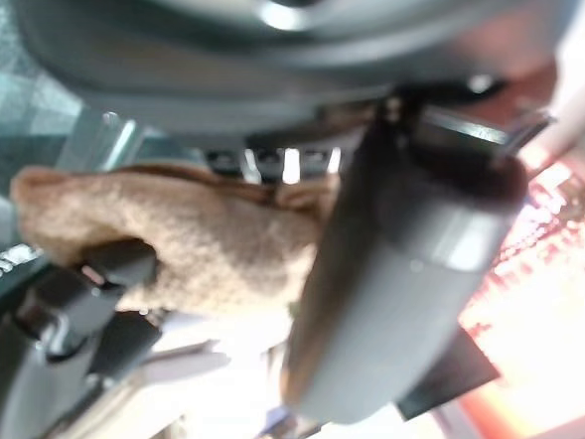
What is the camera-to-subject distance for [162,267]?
161 mm

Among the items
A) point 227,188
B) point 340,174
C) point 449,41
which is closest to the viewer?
point 449,41

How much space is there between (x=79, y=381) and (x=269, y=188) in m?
0.172

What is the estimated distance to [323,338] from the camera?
71mm

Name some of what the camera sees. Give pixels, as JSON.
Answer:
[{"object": "cloth", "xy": [193, 246]}]

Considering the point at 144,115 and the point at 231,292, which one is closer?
the point at 144,115

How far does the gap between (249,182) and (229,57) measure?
3.94 inches

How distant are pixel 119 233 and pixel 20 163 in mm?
218

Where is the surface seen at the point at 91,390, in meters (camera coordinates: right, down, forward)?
(-0.133, 0.113, 0.191)

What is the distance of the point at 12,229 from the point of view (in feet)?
1.087

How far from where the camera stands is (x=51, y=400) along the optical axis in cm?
16.8

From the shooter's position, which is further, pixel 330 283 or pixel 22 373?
pixel 22 373

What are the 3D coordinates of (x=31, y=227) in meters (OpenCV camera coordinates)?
(-0.124, 0.004, 0.143)

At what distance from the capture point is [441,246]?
0.050 meters

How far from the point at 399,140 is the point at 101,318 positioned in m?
0.175

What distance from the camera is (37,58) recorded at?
50mm

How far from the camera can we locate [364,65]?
0.047 m

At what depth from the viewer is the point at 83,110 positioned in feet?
0.924
